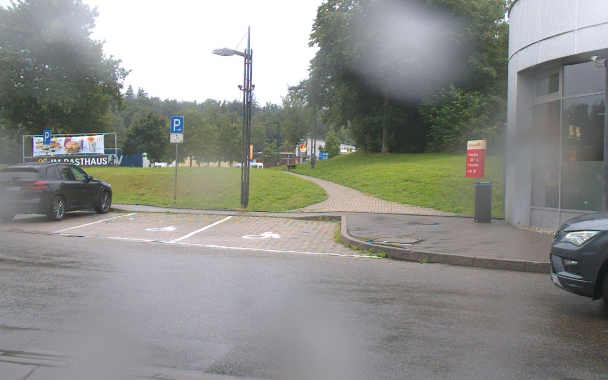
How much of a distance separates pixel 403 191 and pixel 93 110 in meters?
39.6

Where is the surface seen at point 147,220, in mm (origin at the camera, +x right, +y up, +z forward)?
(-4524, -840, 19880)

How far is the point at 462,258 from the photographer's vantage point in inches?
429

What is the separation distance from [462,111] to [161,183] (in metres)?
19.0

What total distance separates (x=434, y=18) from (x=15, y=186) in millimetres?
30759

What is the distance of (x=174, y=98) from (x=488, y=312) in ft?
63.2

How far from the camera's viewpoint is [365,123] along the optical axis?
164ft

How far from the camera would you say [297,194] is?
25.3m

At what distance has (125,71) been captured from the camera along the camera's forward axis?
54.3 m

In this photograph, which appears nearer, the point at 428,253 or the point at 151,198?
the point at 428,253

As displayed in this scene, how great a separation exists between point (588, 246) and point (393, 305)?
2.18 metres

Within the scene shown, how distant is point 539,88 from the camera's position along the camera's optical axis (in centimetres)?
1668

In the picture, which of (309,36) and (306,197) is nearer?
(306,197)

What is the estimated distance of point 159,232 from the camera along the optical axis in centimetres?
1665

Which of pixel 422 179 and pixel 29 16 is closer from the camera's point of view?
pixel 422 179

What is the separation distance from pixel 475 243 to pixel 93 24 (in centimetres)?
4701

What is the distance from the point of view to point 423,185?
2807 cm

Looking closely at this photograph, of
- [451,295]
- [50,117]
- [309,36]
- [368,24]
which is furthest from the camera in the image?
[50,117]

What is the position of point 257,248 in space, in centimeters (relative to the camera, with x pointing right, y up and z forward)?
(-91, -109, 1334)

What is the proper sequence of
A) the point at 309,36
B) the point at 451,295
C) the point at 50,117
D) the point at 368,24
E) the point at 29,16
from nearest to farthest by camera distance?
the point at 451,295 → the point at 368,24 → the point at 309,36 → the point at 29,16 → the point at 50,117

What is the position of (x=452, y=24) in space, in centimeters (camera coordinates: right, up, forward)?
(899, 955, 4120)

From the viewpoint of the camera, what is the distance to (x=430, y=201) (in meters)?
25.4

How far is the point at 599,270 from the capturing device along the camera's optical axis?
726 centimetres
